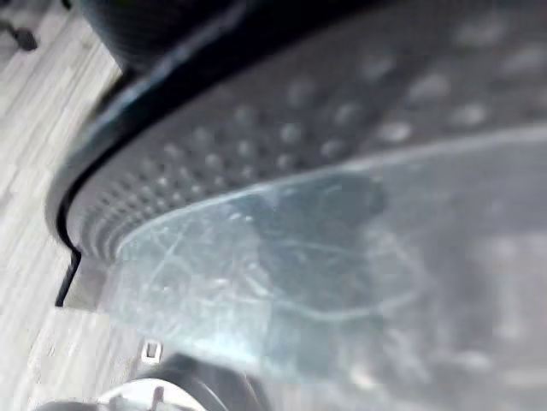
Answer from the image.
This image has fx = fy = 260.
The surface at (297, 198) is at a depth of 6.5 centimeters.
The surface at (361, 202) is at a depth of 6.3 centimeters.
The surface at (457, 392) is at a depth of 6.3 centimeters.
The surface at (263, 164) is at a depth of 5.7 centimeters.
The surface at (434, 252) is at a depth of 6.2 centimeters.
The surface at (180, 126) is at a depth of 5.2 centimeters.
